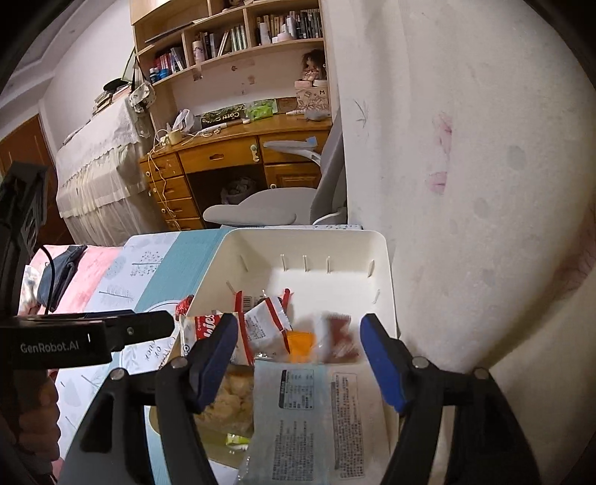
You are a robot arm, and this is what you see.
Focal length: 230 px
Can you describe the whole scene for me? A dark gripper with blue-tipped fingers reaches toward a white bin holding assorted packaged items. Behind it are a wooden desk with drawers, a grey chair and shelves of books. A pale curtain or cloth with faint marks fills the right side.
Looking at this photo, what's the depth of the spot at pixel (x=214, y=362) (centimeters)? 7.7
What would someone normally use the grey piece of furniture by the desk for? It is a chair, normally used for sitting on while at the desk.
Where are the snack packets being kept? They are in a white plastic bin in front of the gripper.
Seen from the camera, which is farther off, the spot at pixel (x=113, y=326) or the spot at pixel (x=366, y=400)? spot at pixel (x=366, y=400)
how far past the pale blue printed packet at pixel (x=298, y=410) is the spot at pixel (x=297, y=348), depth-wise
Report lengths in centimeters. 8.6
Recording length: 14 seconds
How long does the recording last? 14 seconds
